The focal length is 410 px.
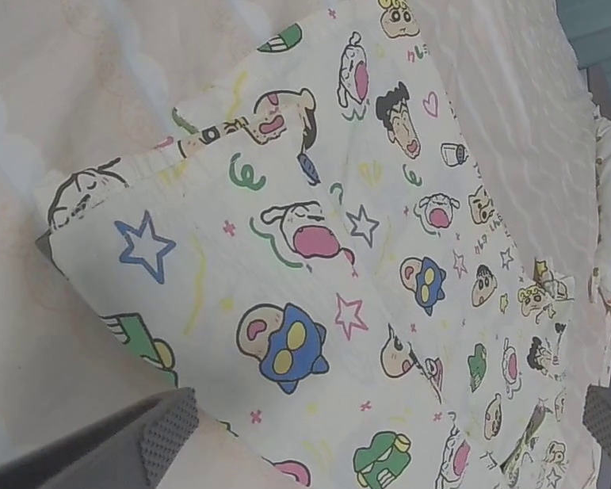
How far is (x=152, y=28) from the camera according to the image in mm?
189

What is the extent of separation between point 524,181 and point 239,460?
19.31 inches

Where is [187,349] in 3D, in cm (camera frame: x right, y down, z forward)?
(-5.0, 4.4, 17.1)

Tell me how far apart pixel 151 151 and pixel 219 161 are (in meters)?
0.03

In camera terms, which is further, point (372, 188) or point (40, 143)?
point (372, 188)

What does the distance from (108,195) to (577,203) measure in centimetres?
83.5

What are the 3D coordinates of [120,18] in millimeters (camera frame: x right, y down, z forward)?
(-94, -105, 177)

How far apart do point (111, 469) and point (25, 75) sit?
159mm

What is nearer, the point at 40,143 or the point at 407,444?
the point at 40,143

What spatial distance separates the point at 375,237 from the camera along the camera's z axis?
0.923ft

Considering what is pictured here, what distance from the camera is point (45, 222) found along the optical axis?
0.517 ft

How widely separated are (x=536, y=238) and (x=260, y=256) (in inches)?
18.16

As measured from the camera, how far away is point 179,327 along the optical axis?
0.553 feet

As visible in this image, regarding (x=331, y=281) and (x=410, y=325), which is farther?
(x=410, y=325)

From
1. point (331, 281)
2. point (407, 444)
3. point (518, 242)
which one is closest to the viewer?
point (331, 281)

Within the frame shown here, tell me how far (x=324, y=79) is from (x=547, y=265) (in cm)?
40.5

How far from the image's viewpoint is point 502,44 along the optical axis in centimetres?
48.8

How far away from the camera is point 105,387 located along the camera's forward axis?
0.541ft

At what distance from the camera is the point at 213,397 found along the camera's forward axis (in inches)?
7.25

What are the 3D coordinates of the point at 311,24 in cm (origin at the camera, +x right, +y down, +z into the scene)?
(0.0, -14.3, 24.8)

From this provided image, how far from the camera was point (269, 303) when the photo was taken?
0.20 meters

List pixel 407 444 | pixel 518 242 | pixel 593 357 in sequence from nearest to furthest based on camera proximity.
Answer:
pixel 407 444 < pixel 518 242 < pixel 593 357

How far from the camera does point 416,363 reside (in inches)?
10.59
